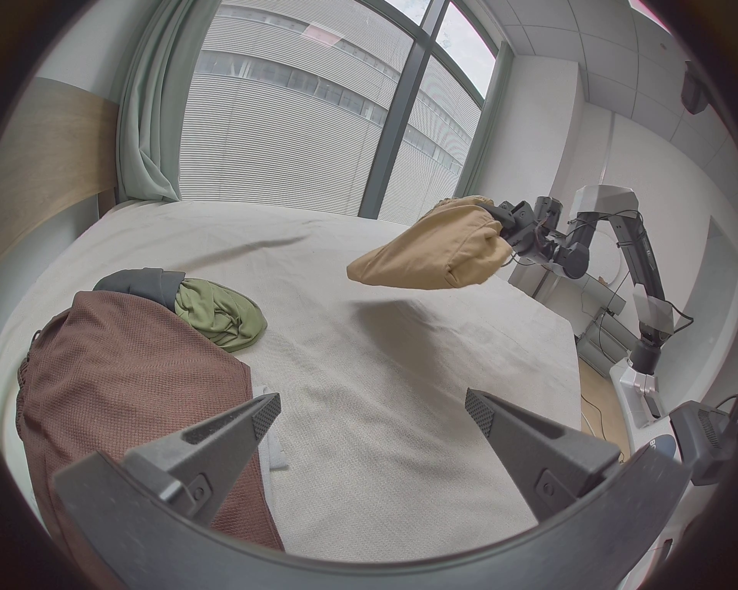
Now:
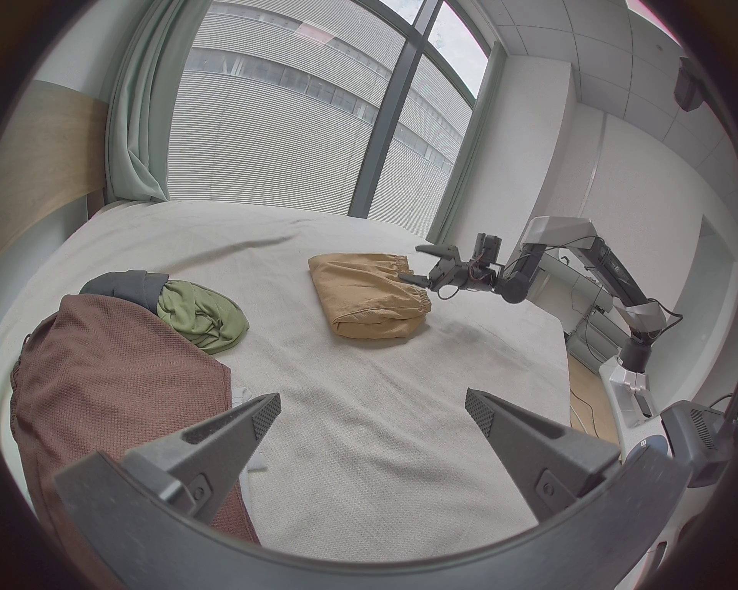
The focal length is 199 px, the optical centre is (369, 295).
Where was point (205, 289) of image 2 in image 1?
[223, 287]
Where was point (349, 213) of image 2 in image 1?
[360, 214]
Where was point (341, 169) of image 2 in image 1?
[351, 170]
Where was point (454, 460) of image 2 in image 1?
[471, 458]
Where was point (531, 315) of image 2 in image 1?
[542, 316]
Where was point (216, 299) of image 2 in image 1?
[234, 297]
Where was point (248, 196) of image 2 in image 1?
[259, 197]
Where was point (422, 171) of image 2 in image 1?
[431, 172]
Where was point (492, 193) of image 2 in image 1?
[502, 193]
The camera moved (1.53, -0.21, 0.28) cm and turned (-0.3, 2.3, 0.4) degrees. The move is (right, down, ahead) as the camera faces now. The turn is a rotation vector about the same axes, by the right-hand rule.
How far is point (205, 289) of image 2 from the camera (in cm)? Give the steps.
In image 1: (223, 287)
Lens distortion: too large to triangulate
Estimated depth ≈ 25.1 cm
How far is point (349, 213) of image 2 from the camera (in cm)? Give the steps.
In image 1: (360, 214)
Lens distortion: small
Corrected for the turn = (360, 214) rotated by (0.3, -2.3, -0.4) degrees = (351, 213)
Parallax in x = 351 - 349 = 2 px, too small to triangulate
Estimated depth ≈ 149.5 cm
